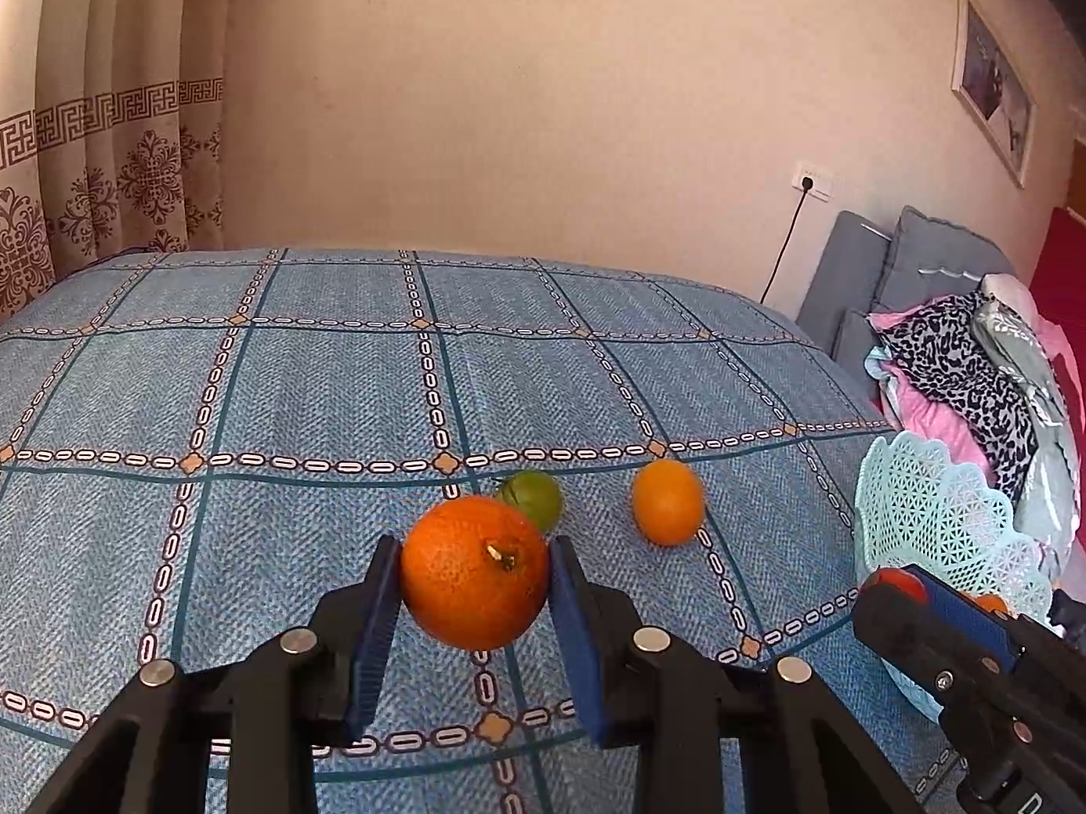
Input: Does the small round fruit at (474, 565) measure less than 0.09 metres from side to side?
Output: yes
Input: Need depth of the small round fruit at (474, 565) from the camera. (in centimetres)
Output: 10.4 centimetres
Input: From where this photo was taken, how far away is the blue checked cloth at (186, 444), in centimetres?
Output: 21.3 centimetres
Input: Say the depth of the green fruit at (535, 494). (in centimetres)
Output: 20.4 centimetres
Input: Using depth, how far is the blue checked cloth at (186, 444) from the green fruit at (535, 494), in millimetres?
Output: 172 millimetres
